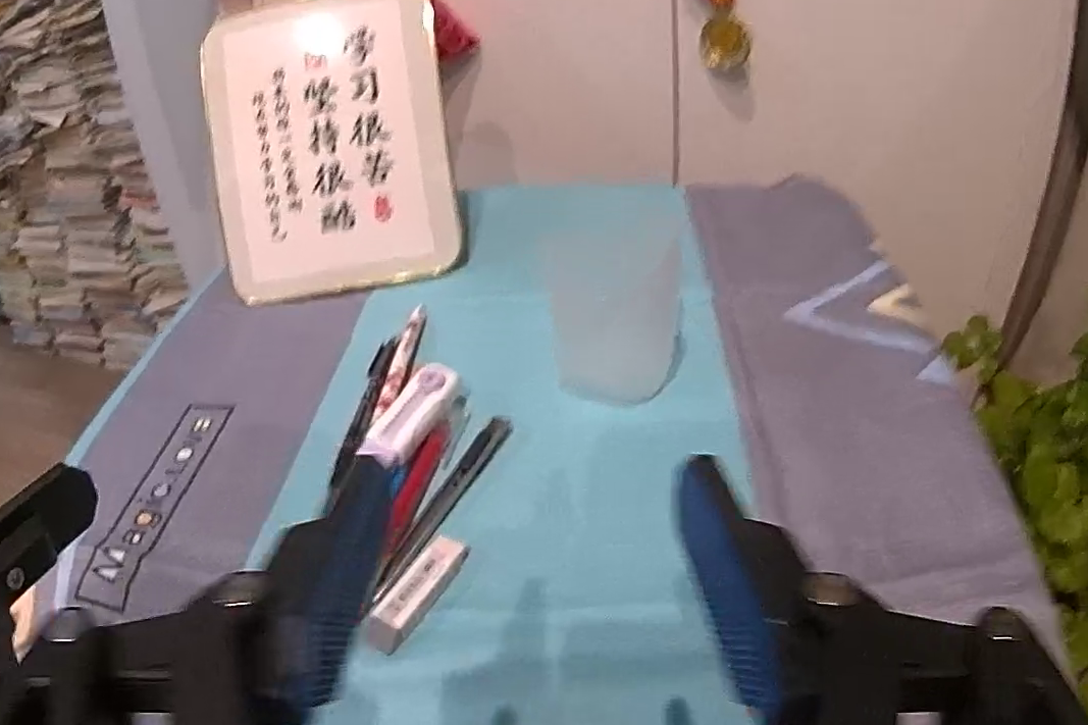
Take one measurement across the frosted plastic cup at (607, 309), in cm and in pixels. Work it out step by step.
True span ≈ 7.1 cm
Endpoints: (551, 309), (679, 309)
Apparent span = 679 - 551 = 128 px
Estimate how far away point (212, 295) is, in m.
0.493
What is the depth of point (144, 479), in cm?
32.2
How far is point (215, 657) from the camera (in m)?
0.062
